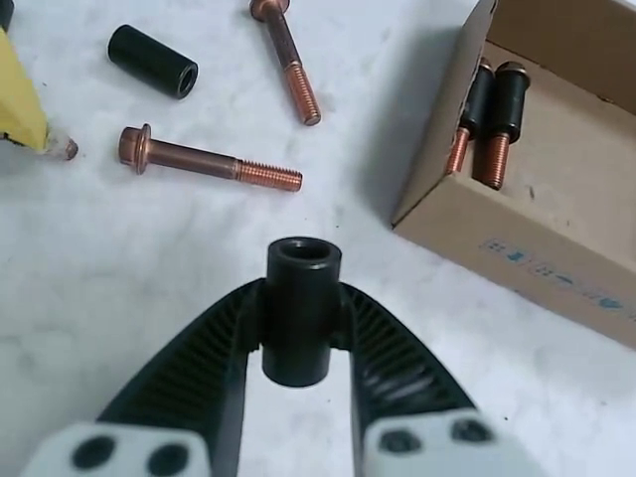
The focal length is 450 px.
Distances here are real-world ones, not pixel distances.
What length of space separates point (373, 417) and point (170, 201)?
129mm

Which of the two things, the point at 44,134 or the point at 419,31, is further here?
the point at 419,31

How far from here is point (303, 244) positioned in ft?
0.428

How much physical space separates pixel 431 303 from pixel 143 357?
0.112 m

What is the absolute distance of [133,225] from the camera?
0.173m

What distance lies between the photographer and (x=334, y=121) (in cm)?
21.3

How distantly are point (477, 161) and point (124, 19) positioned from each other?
0.180 metres

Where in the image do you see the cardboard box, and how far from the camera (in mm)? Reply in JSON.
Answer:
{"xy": [477, 224], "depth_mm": 168}

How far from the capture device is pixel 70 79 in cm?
19.2

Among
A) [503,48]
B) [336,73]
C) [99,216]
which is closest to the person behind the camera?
[99,216]

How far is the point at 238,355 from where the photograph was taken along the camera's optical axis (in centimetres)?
10.4

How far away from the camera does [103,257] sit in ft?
0.543

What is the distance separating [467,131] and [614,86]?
0.106 meters

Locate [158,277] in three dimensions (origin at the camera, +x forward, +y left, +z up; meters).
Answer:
(0.167, 0.063, -0.014)

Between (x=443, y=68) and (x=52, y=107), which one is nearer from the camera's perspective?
(x=52, y=107)

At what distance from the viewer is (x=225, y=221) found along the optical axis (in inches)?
7.14

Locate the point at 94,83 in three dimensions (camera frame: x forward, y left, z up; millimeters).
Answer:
(194, 100, 67)

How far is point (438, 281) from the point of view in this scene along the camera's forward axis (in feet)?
0.628
